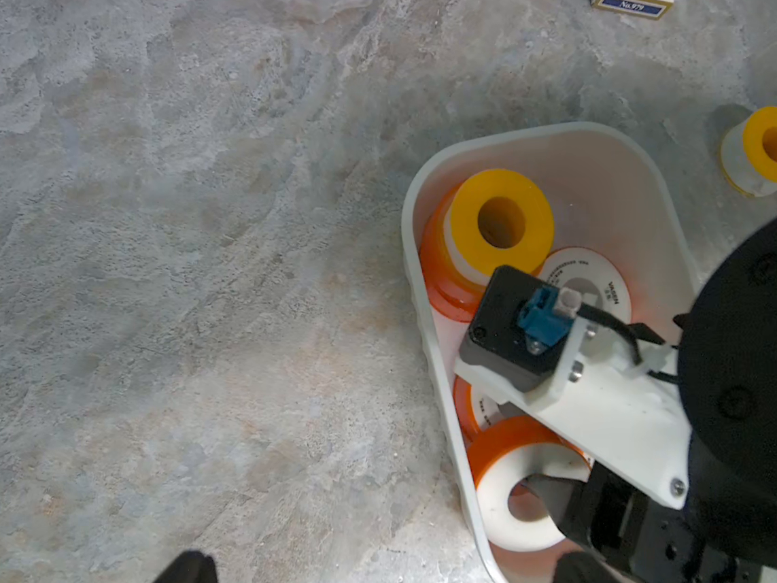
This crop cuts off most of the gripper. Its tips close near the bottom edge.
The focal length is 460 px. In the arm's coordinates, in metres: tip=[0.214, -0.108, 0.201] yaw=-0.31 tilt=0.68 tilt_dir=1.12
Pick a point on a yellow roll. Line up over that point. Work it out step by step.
Yellow roll: at (499, 213)
Where the gripper would land: (351, 462)
Gap right in the image ≈ 0.081 m
Gap up in the image ≈ 0.132 m
Image right, in the arm's axes = (cos(yaw), sin(yaw)) = (cos(-0.31), sin(-0.31)) = (0.952, -0.305)
Image up, in the arm's axes = (-sin(yaw), cos(yaw)) = (0.305, 0.952)
Move = gap right · image right + gap up · image up = 0.081 · (0.952, -0.305) + 0.132 · (0.305, 0.952) = (0.117, 0.101) m
Target = tip + move = (0.214, -0.108) + (0.117, 0.101) = (0.331, -0.007) m
Distance to move = √(0.117² + 0.101²) = 0.155 m
Lined up already (within 0.02 m)? 0.155 ≥ 0.02, so no
